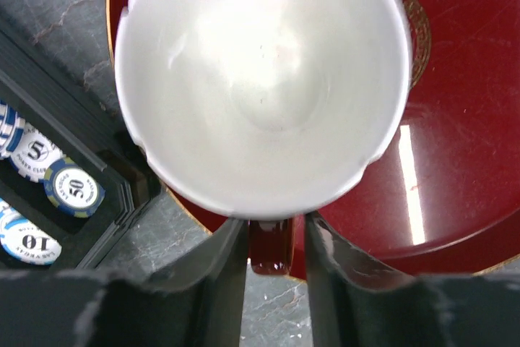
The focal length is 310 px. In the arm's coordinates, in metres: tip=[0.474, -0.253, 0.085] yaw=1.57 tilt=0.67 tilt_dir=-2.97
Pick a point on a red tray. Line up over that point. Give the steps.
Red tray: at (466, 194)
Spot straight below the gripper: (275, 213)
Offset right in the picture ≈ 0.115 m
Offset up in the picture ≈ -0.007 m, ignoring height (the point only appears above the landing spot because of the viewpoint)
Picture right, in the arm's axes = (cos(yaw), sin(yaw)) = (cos(1.57), sin(1.57)) = (0.001, 1.000)
Picture up, in the arm's axes = (-sin(yaw), cos(yaw)) = (-1.000, 0.001)
Move = offset right × picture right + offset up × picture up = 0.115 × (0.001, 1.000) + (-0.007) × (-1.000, 0.001) = (0.007, 0.115) m
New position = tip + move = (0.474, -0.253) + (0.007, 0.115) = (0.481, -0.138) m
Distance to move = √(0.007² + 0.115²) = 0.115 m
Lined up before moving (within 0.02 m)? 0.115 ≥ 0.02, so no
